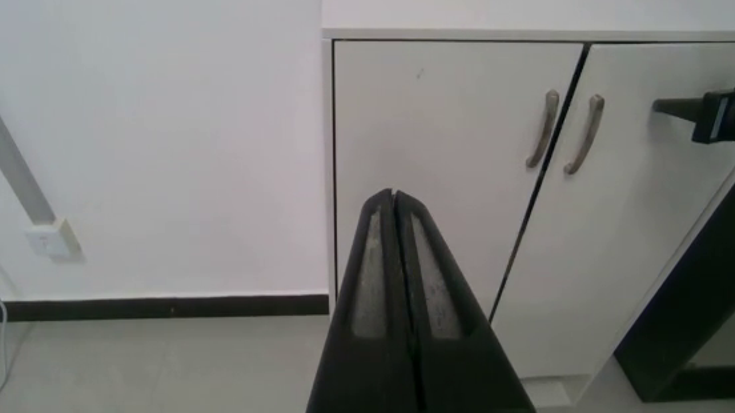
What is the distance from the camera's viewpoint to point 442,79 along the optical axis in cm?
44.3

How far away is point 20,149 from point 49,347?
49.4 centimetres

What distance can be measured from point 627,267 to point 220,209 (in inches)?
28.39

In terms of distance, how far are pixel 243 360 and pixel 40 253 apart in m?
0.479

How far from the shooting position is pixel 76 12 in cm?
63.6

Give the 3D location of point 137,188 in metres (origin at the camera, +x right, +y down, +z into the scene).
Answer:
(-0.442, -0.034, 0.826)

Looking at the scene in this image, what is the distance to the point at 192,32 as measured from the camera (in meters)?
0.666

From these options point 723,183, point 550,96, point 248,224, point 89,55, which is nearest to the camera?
point 550,96

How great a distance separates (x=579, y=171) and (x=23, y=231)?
3.239 ft

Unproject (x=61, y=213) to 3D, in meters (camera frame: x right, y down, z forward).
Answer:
(-0.608, 0.015, 0.849)

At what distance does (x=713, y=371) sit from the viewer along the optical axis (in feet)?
3.038

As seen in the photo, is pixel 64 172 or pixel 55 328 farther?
pixel 55 328

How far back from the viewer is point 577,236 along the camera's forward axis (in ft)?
1.965

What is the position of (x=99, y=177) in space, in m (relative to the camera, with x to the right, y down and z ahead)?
(-0.504, -0.053, 0.806)

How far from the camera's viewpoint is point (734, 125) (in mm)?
406

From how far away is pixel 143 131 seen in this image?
0.756 metres

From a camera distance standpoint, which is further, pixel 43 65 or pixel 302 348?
pixel 302 348

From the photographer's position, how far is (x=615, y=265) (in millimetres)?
643

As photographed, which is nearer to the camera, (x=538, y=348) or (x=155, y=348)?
(x=538, y=348)

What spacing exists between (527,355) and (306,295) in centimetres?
50.5

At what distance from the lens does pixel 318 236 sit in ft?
3.037

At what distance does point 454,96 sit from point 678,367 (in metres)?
0.745

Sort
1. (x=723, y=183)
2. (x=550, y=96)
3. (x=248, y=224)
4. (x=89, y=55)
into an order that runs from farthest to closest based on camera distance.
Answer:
(x=248, y=224)
(x=89, y=55)
(x=723, y=183)
(x=550, y=96)
